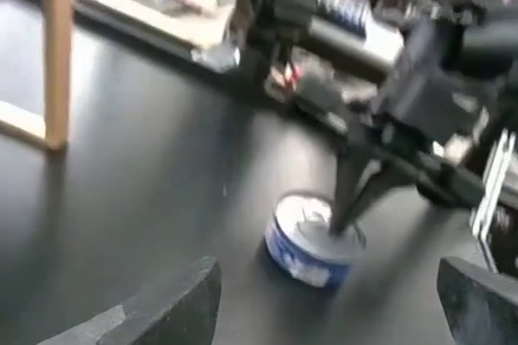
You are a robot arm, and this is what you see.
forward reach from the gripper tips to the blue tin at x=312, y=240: 184 millimetres
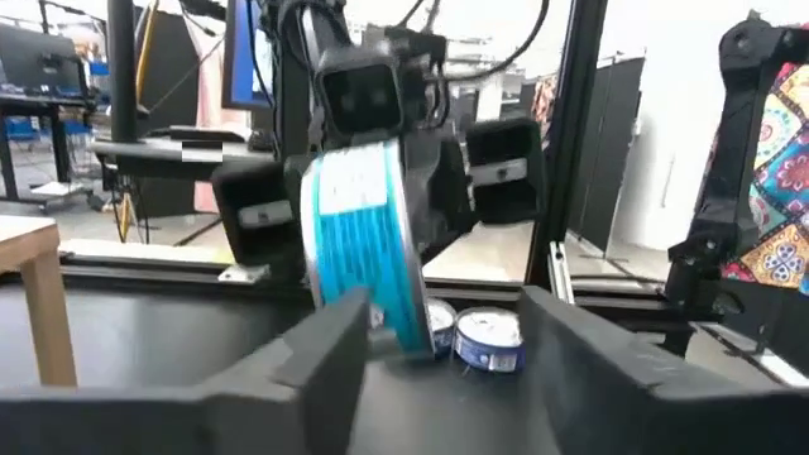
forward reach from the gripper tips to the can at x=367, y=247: 26 millimetres
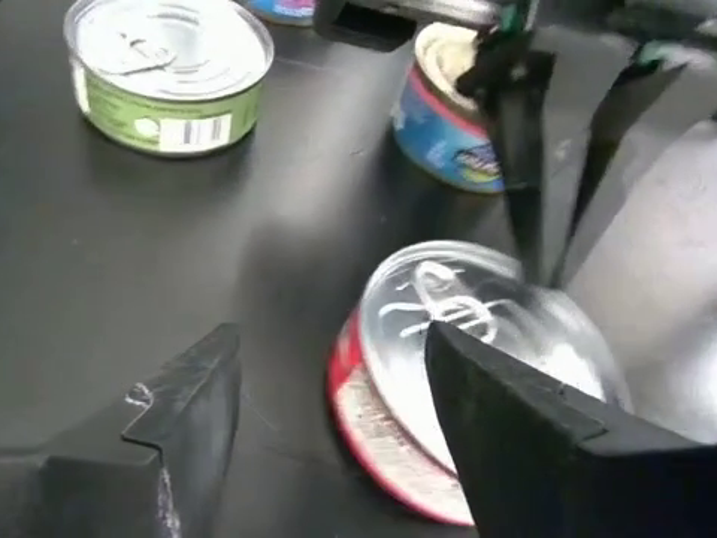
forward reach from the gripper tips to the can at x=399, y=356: 29 millimetres
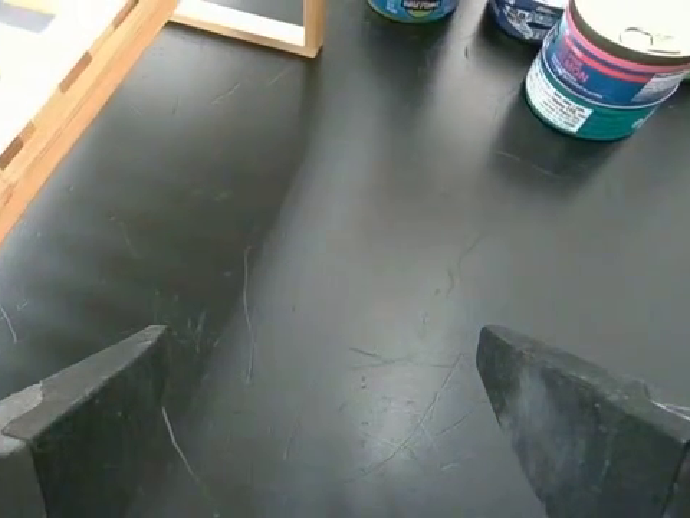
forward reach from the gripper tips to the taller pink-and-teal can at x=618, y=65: 193 millimetres
